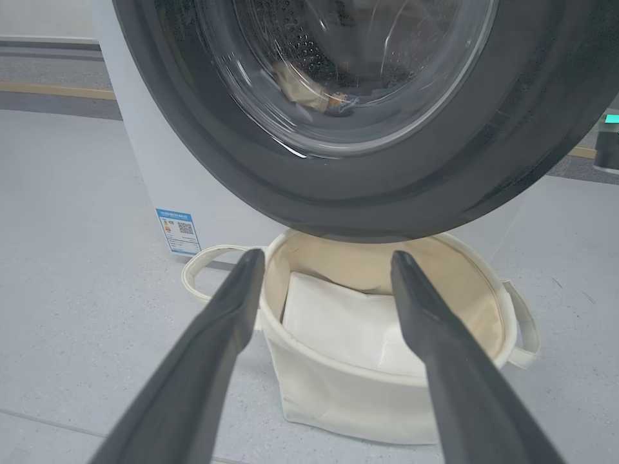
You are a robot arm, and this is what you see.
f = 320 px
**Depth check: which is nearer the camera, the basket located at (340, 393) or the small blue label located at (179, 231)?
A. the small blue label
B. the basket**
B

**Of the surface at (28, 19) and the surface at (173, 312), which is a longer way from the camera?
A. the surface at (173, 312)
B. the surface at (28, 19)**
B

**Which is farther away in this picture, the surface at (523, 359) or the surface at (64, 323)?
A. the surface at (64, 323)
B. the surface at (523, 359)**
A

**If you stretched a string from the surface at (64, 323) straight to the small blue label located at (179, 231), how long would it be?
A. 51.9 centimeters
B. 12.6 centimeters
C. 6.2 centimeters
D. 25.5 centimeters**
D

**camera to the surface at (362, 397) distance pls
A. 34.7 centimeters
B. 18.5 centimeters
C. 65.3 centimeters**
A

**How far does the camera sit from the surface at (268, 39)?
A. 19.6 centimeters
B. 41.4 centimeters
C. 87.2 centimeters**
B

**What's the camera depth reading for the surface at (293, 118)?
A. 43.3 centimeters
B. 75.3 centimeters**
A

